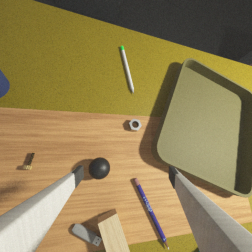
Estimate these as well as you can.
Query: With depth held fixed, what translation aligns the gripper with the block at (112,232) in centimeters?
Result: 2.7 cm left and 14.0 cm down.
Query: Calculate the end-effector-frame translation, excluding approach, that aligns the gripper with the pen at (151,212). I need it in centimeters.
Result: 4.0 cm right and 13.9 cm down.
Query: how about the nut, up or down from the gripper axis in the gripper cam?
Result: Up.
Query: Does the hand's line of travel pass the ball at a distance of 3 cm or less?
Result: No.
Query: Robot, how far forward along the tool axis is the pen at (151,212) from your fingertips in centimeters?
Result: 10.4 cm.
Query: Which way to the nut from the tool tip, left or right?
Result: Right.
Query: Need to know: does aligning with the bolt require a leftward move of the jaws?
Result: Yes.
